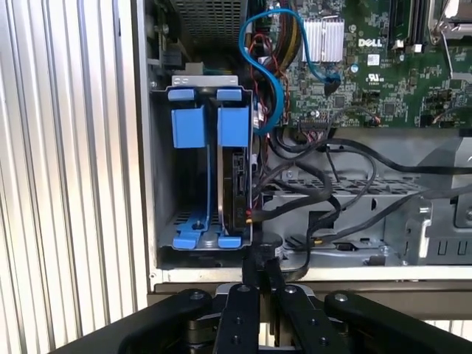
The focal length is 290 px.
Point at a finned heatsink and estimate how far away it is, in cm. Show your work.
Pixel: (324, 38)
Edges: (324, 17), (324, 62)
Size in pixels = 62 - 17 = 45 px
Actual size ~ 4.7 cm
Depth = focal length * actual size / size in pixels = 290 * 4.7 / 45 = 30.3 cm
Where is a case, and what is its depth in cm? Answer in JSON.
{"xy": [354, 275], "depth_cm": 20.8}
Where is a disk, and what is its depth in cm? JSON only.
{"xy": [241, 185], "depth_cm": 21.3}
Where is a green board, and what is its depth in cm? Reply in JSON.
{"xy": [383, 74], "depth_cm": 33.0}
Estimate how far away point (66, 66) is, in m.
0.335
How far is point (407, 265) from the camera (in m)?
0.216
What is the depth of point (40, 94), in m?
0.339
